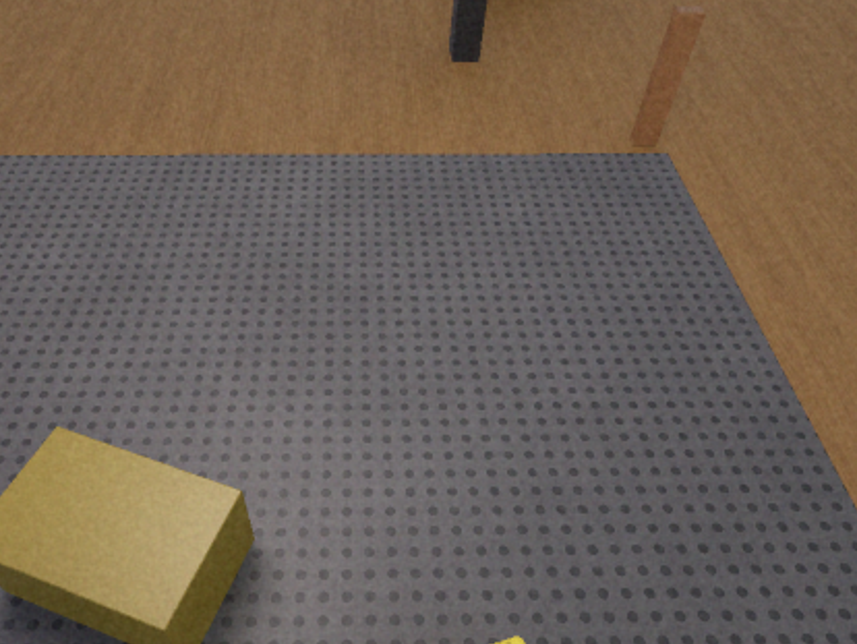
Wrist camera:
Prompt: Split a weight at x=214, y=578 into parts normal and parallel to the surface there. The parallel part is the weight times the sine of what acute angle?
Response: Approx. 90 deg

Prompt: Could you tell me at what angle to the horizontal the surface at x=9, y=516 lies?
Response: Approx. 0 deg

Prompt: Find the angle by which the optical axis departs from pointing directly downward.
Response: Approx. 44 deg

